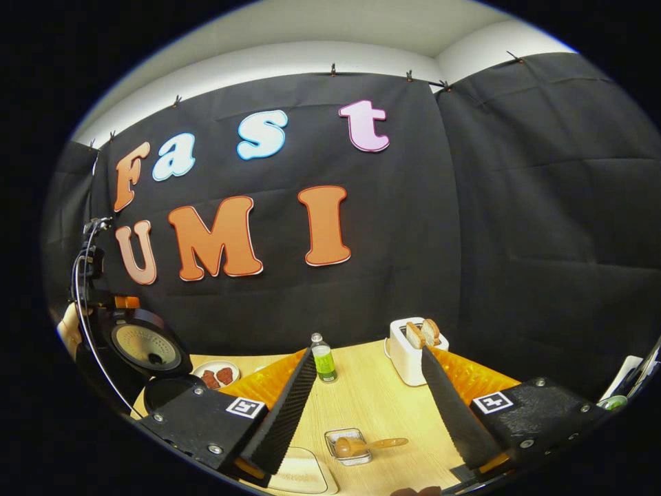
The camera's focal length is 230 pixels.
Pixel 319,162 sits 76 cm from the camera.
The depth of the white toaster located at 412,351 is 48 cm.
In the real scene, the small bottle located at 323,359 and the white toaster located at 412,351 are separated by 26 cm, point to point.
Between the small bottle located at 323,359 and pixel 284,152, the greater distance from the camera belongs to pixel 284,152.
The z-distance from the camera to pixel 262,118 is 71 cm.
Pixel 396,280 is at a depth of 85 cm.
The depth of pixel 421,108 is 77 cm.
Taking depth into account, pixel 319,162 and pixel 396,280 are 60 cm apart.
